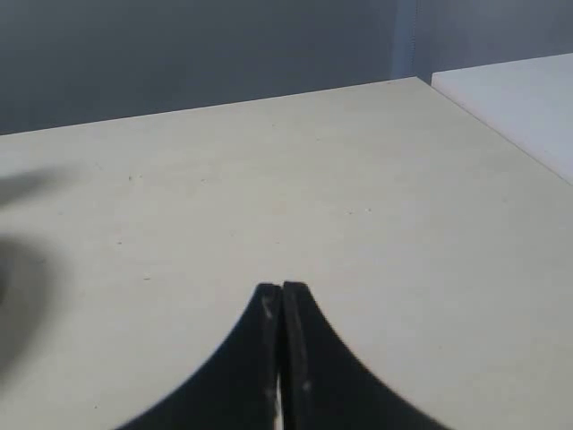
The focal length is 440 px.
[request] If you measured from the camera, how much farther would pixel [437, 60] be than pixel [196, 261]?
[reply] 51.1 cm.
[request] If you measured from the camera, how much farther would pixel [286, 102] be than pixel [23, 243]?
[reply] 21.9 cm.
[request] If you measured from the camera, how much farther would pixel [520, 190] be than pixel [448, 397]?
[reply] 16.1 cm.
